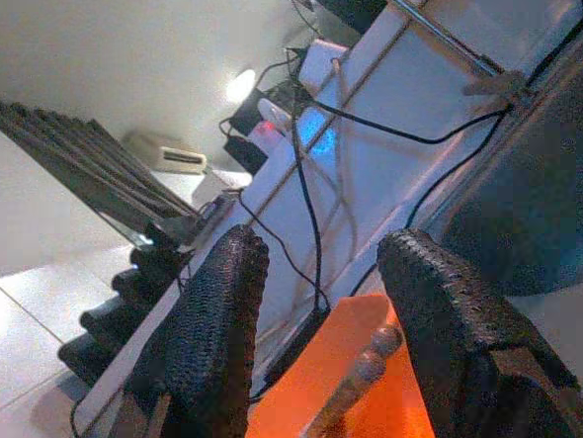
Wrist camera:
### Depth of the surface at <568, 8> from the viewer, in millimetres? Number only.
536

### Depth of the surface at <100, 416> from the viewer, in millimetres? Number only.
722

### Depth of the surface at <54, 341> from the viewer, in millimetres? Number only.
854

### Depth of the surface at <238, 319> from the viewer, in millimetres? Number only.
71

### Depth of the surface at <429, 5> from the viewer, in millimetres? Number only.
560

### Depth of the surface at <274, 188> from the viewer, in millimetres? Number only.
619

